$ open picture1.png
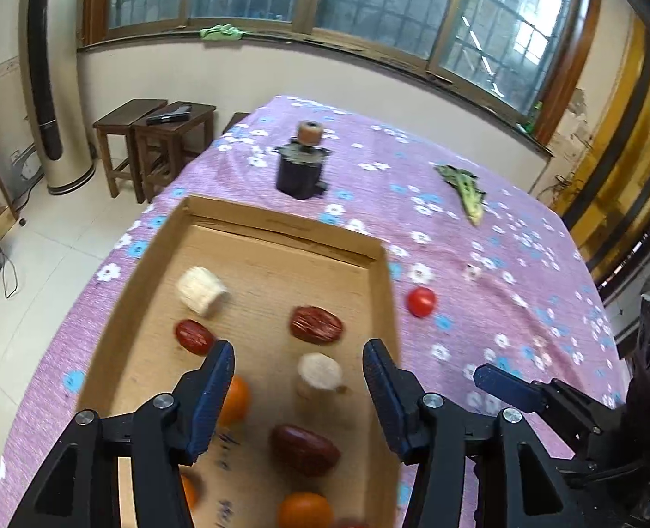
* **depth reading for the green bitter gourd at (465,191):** 47.7 cm
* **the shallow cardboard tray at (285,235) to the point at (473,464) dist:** 28.9 cm
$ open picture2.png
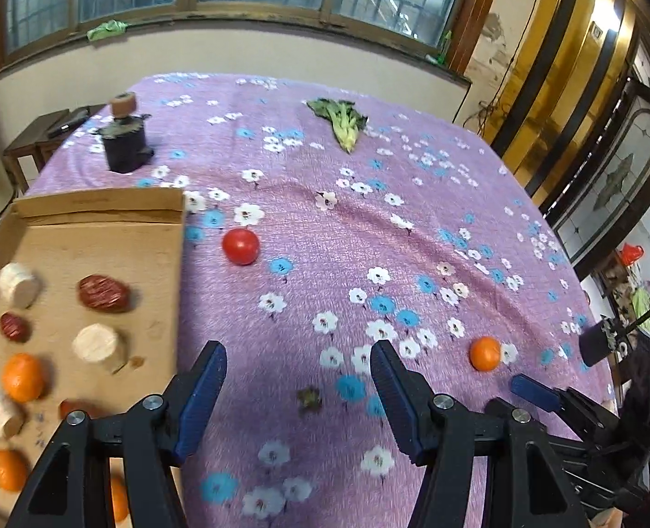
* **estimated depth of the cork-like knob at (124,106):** 22.3 cm
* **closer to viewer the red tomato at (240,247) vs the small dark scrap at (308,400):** the small dark scrap
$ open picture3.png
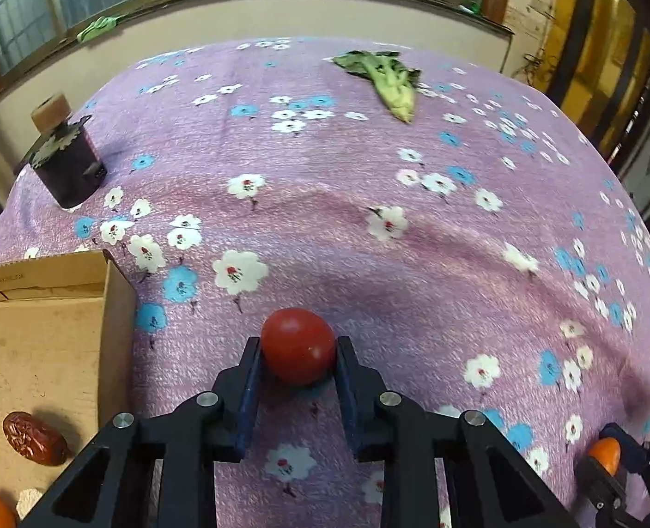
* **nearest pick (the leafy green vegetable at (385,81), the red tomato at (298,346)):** the red tomato
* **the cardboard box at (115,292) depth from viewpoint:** 10.3 cm
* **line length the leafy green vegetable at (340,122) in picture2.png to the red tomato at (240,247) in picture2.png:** 31.0 cm
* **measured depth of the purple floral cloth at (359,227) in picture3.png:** 15.6 cm
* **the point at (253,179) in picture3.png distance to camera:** 15.7 cm
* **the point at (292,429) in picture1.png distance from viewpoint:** 15.7 cm
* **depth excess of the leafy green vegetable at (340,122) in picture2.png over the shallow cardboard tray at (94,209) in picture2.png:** 22.4 cm
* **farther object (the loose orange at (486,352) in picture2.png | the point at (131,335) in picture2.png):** the loose orange at (486,352) in picture2.png
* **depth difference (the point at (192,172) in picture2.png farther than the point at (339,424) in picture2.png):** 10.6 cm
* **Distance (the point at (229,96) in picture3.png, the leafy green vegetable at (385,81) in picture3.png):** 16.6 cm
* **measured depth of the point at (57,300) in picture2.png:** 15.3 cm
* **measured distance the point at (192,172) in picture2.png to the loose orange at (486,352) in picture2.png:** 35.0 cm
